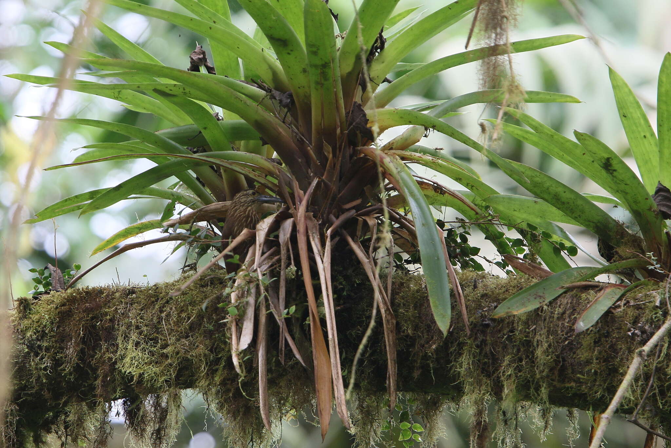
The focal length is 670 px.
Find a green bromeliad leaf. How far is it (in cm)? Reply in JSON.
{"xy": [540, 291], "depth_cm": 78.2}
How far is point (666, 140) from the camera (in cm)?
87.3
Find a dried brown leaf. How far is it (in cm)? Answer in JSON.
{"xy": [527, 267], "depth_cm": 89.5}
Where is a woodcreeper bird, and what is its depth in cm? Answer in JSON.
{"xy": [243, 218], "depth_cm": 88.2}
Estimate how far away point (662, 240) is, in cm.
86.5
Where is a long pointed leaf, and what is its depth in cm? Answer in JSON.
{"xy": [460, 60], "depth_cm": 88.0}
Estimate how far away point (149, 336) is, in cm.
86.6
